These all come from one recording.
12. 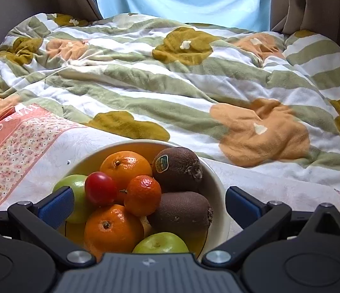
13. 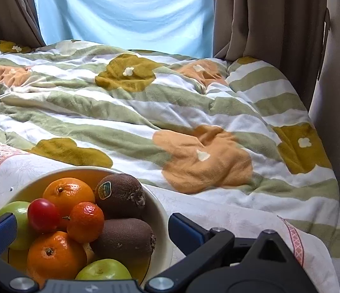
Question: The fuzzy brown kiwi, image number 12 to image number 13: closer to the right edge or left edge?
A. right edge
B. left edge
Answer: B. left edge

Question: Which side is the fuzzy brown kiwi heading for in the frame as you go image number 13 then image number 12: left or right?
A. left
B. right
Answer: B. right

